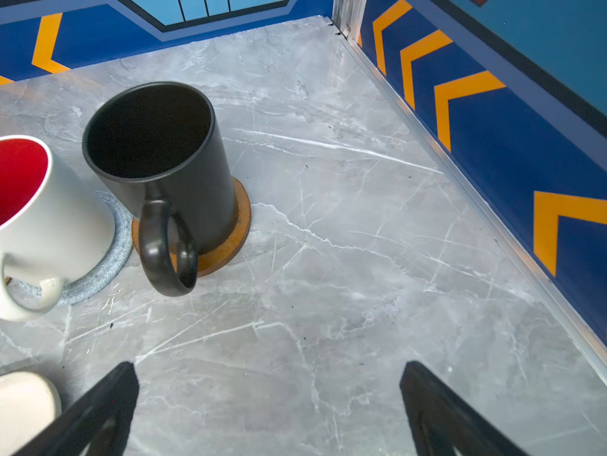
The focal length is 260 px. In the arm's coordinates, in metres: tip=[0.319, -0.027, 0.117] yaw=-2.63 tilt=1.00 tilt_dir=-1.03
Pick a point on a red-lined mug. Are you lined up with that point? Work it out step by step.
Red-lined mug: at (6, 209)
Going straight down, the gripper lands at: (278, 381)
Error right in the picture ≈ -0.218 m
Error up in the picture ≈ 0.117 m
Picture right, in the arm's axes = (cos(yaw), sin(yaw)) = (cos(-2.63), sin(-2.63)) = (-0.872, -0.490)
Picture up, in the arm's axes = (-sin(yaw), cos(yaw)) = (0.490, -0.872)
Move = error right × picture right + error up × picture up = -0.218 × (-0.872, -0.490) + 0.117 × (0.490, -0.872) = (0.247, 0.005) m
Target = tip + move = (0.319, -0.027) + (0.247, 0.005) = (0.566, -0.022) m
Length of the move = √(0.247² + 0.005²) = 0.247 m
Lined up (within 0.02 m)? 0.247 ≥ 0.02, so no
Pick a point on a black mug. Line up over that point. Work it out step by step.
Black mug: at (154, 149)
Going straight down, the gripper lands at: (278, 381)
Error right in the picture ≈ -0.096 m
Error up in the picture ≈ 0.154 m
Picture right, in the arm's axes = (cos(yaw), sin(yaw)) = (cos(-2.63), sin(-2.63)) = (-0.872, -0.490)
Picture up, in the arm's axes = (-sin(yaw), cos(yaw)) = (0.490, -0.872)
Move = error right × picture right + error up × picture up = -0.096 × (-0.872, -0.490) + 0.154 × (0.490, -0.872) = (0.159, -0.087) m
Target = tip + move = (0.319, -0.027) + (0.159, -0.087) = (0.478, -0.114) m
Length of the move = √(0.159² + (-0.087)²) = 0.181 m
Lined up already (within 0.02 m)? 0.181 ≥ 0.02, so no
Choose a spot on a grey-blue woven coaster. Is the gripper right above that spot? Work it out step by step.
Grey-blue woven coaster: at (76, 292)
Going straight down, the gripper lands at: (278, 381)
Error right in the picture ≈ -0.168 m
Error up in the picture ≈ 0.063 m
Picture right, in the arm's axes = (cos(yaw), sin(yaw)) = (cos(-2.63), sin(-2.63)) = (-0.872, -0.490)
Picture up, in the arm's axes = (-sin(yaw), cos(yaw)) = (0.490, -0.872)
Move = error right × picture right + error up × picture up = -0.168 × (-0.872, -0.490) + 0.063 × (0.490, -0.872) = (0.177, 0.027) m
Target = tip + move = (0.319, -0.027) + (0.177, 0.027) = (0.496, 0.000) m
Length of the move = √(0.177² + 0.027²) = 0.179 m
Lined up (within 0.02 m)? 0.179 ≥ 0.02, so no
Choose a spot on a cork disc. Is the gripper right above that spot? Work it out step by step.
Cork disc: at (213, 259)
Going straight down, the gripper lands at: (278, 381)
Error right in the picture ≈ -0.054 m
Error up in the picture ≈ 0.086 m
Picture right, in the arm's axes = (cos(yaw), sin(yaw)) = (cos(-2.63), sin(-2.63)) = (-0.872, -0.490)
Picture up, in the arm's axes = (-sin(yaw), cos(yaw)) = (0.490, -0.872)
Move = error right × picture right + error up × picture up = -0.054 × (-0.872, -0.490) + 0.086 × (0.490, -0.872) = (0.089, -0.049) m
Target = tip + move = (0.319, -0.027) + (0.089, -0.049) = (0.408, -0.076) m
Length of the move = √(0.089² + (-0.049)²) = 0.102 m
Lined up (within 0.02 m)? 0.102 ≥ 0.02, so no
